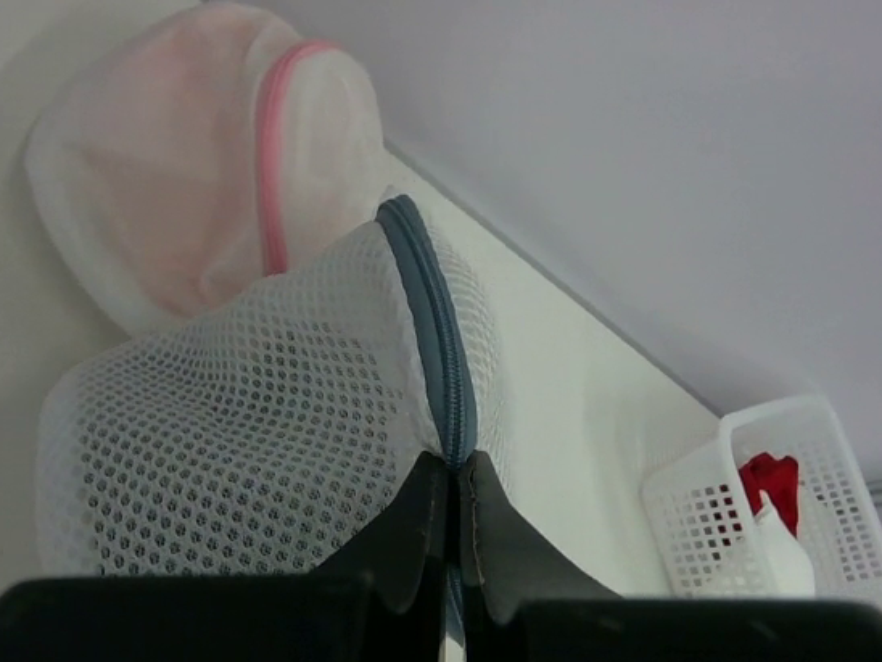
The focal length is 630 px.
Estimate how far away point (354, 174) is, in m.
0.28
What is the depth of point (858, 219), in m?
0.52
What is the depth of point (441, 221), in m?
0.50
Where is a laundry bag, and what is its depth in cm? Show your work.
Location: (200, 161)
Opposite edges: (51, 234), (365, 74)
Size in the image = sqrt((365 - 51)^2 + (234 - 74)^2) = 352 px
Physical size ≈ 16.0 cm
Depth = focal length * physical size / size in the image = 630 * 16.0 / 352 = 28.6 cm
